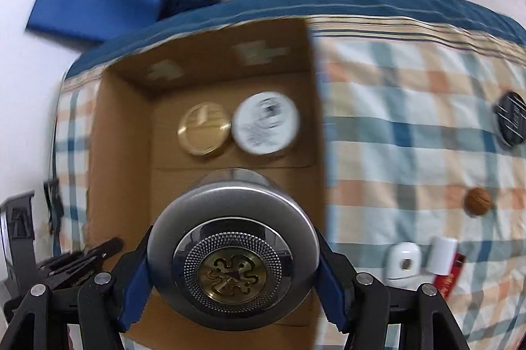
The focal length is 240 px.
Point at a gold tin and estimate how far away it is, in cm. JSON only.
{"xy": [204, 132], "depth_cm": 30.1}
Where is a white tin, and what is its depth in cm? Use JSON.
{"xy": [266, 127], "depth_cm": 26.1}
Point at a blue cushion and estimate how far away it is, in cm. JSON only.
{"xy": [94, 0], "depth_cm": 51.4}
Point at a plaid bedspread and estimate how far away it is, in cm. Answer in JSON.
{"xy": [410, 156], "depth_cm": 23.8}
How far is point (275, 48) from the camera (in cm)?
24.2
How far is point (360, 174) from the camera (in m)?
0.261
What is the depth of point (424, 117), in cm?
23.1
